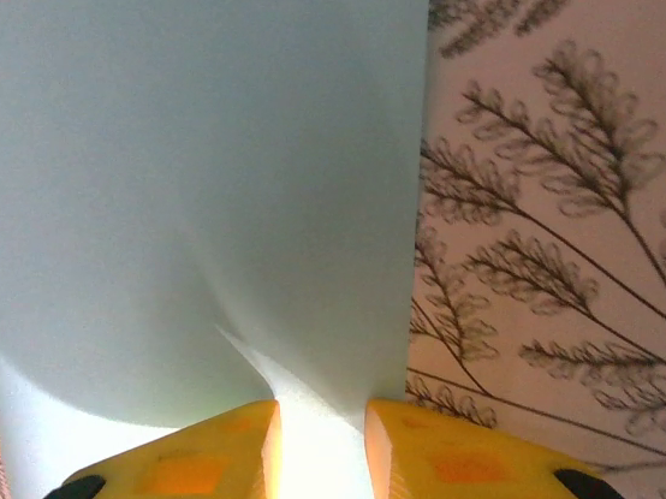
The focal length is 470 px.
Input: Estimate how far from the lens the spot at column 465, row 214 is. (Unit: millimeters)
Output: 69
Input: Is the spot at column 468, row 46 nearer than 40 mm to the camera or not?
Output: No
Input: depth of the spot at column 595, row 349
(Unit: millimeters)
Output: 68
Input: Tell me how far into the scene the spot at column 576, row 422 sits, measured from the camera. (Unit: millimeters)
Output: 73
Input: how far away is the spot at column 390, row 462 from the camera in this shot
(Unit: millimeters)
Output: 74
